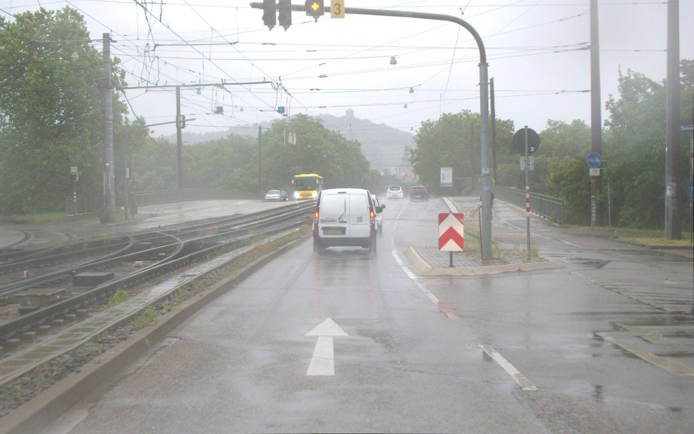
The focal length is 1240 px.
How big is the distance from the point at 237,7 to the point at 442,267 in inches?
276

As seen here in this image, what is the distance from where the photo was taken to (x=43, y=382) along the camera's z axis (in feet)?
29.9

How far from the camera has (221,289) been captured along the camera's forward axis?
18.9 metres

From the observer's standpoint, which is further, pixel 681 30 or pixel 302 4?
pixel 681 30

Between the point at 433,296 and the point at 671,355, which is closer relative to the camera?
the point at 671,355

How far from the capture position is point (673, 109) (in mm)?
46149

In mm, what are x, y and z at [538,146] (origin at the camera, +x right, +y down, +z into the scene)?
(4264, -1446, 27322)

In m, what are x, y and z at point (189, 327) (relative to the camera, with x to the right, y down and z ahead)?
(-1.82, 1.33, 14.53)

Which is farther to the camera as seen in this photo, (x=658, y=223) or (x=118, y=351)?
(x=658, y=223)

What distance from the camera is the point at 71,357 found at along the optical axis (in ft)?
34.5

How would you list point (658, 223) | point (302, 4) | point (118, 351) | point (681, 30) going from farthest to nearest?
point (658, 223) > point (681, 30) > point (302, 4) > point (118, 351)

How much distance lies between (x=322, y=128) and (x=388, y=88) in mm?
2356

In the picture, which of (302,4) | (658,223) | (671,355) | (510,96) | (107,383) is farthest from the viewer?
(658,223)

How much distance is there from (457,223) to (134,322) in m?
12.3

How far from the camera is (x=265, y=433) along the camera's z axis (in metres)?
8.18

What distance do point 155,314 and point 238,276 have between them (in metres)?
7.49

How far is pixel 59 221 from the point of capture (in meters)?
77.5

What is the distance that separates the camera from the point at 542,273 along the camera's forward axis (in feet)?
80.5

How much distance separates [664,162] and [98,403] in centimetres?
4210

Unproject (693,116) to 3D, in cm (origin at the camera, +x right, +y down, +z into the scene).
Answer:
(1286, -350, 4565)

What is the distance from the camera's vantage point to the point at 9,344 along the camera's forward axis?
12.4 metres

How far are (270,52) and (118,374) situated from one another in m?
17.0

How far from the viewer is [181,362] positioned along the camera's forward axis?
447 inches
